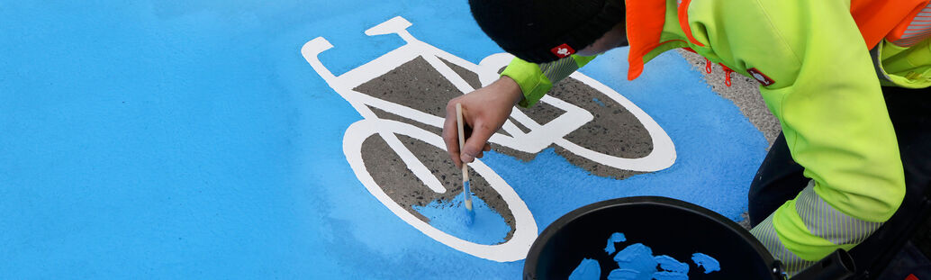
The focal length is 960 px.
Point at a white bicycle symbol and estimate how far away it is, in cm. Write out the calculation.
Position in the image: (435, 140)
Opposite edges: (303, 56), (669, 165)
Apparent size = √((669 - 303)² + (165 - 56)²) = 382 px
Actual size ≈ 70.0 cm
Depth = focal length · actual size / apparent size = 960 · 70.0 / 382 = 175.9 cm
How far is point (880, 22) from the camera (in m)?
1.174
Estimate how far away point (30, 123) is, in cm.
180.8
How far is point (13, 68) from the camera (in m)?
1.938
